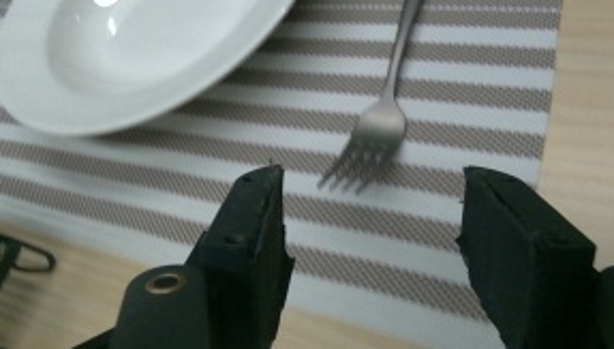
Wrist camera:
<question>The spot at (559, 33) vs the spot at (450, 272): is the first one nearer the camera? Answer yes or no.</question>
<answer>No.</answer>
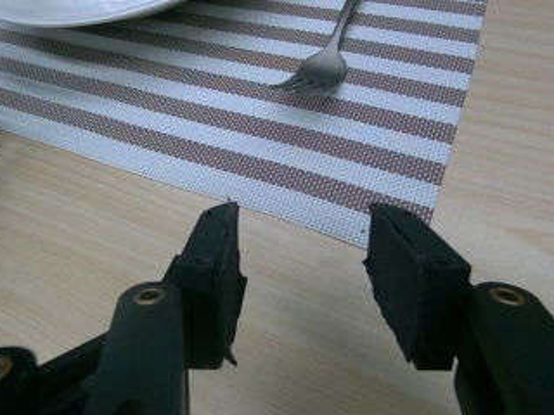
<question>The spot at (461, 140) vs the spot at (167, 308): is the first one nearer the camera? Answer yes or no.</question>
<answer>No.</answer>
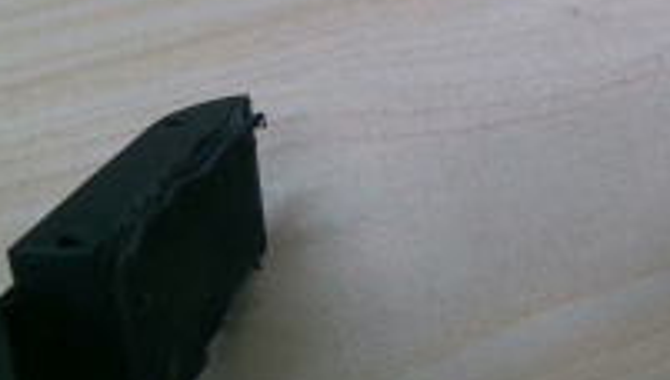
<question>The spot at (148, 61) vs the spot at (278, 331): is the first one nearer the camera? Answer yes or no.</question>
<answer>No.</answer>
